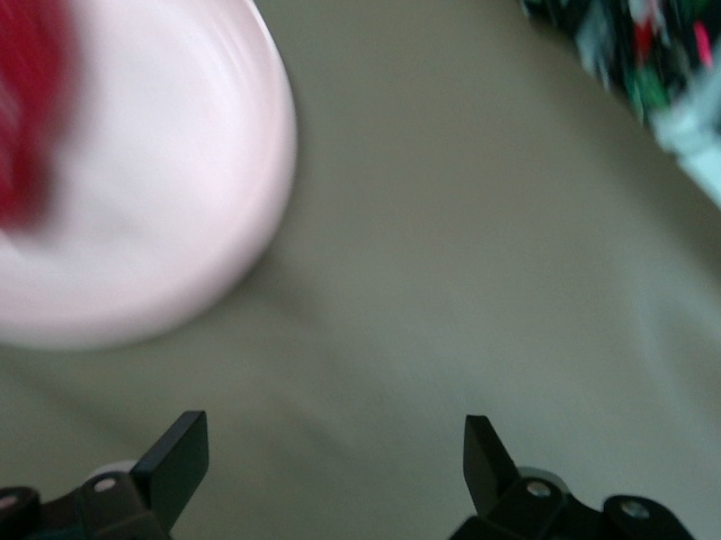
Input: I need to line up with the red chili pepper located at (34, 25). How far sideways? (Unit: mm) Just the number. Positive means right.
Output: -139
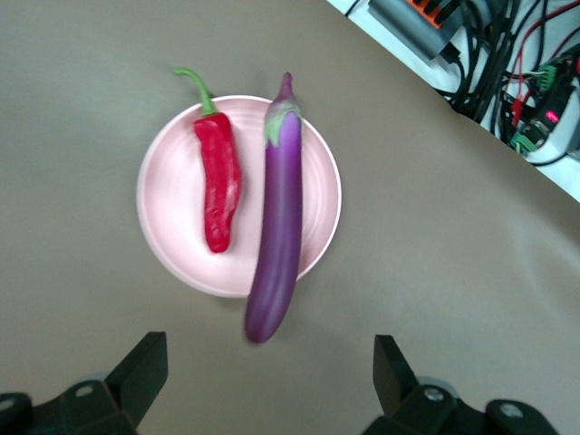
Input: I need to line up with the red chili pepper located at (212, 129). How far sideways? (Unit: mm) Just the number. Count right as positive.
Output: -63
